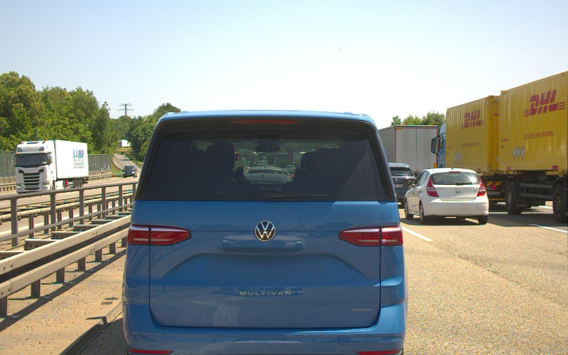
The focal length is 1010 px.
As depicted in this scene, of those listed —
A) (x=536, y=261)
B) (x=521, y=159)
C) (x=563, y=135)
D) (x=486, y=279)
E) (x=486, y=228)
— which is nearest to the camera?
(x=486, y=279)

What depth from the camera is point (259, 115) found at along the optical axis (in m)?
6.56

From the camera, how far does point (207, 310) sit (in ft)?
20.4

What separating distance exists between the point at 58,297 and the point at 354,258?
542 cm

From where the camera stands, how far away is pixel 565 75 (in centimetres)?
2741

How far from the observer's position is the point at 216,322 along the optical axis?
6.20 m

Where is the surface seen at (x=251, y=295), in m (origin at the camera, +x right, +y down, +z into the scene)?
(-0.19, 0.74, 6.22)

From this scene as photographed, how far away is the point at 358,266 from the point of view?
245 inches

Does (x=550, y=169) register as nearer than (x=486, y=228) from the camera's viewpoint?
No

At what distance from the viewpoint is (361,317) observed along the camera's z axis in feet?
20.5

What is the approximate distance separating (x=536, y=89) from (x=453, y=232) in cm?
900

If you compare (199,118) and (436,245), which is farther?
(436,245)

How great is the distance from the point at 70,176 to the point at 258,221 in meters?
72.0

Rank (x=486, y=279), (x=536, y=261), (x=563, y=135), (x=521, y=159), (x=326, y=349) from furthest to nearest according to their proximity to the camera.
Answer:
(x=521, y=159), (x=563, y=135), (x=536, y=261), (x=486, y=279), (x=326, y=349)

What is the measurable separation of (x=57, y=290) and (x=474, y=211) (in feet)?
53.7

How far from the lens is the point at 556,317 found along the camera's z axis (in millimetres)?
10223

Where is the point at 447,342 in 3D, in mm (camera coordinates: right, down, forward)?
(1419, 1439, 8693)

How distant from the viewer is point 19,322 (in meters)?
9.19

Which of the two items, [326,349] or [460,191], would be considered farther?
[460,191]

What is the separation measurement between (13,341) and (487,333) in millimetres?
4190

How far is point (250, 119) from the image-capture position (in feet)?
20.6

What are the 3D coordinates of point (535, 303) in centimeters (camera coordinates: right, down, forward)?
(282, 143, 1126)

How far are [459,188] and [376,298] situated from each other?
798 inches
